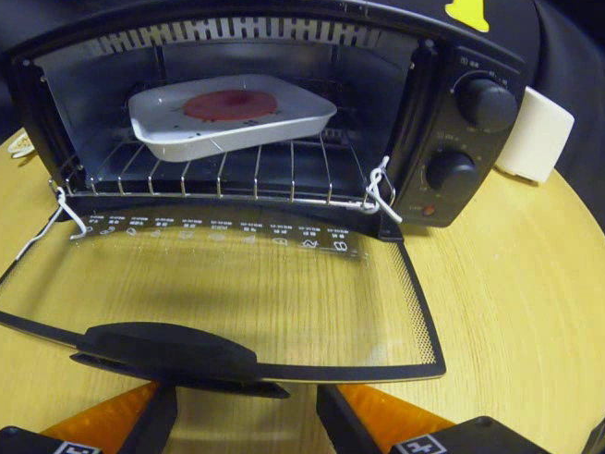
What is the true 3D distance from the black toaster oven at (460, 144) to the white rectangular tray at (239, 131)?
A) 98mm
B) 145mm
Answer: B
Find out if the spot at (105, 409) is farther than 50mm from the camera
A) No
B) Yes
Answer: B
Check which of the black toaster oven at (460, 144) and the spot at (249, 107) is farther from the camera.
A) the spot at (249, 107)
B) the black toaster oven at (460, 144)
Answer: A
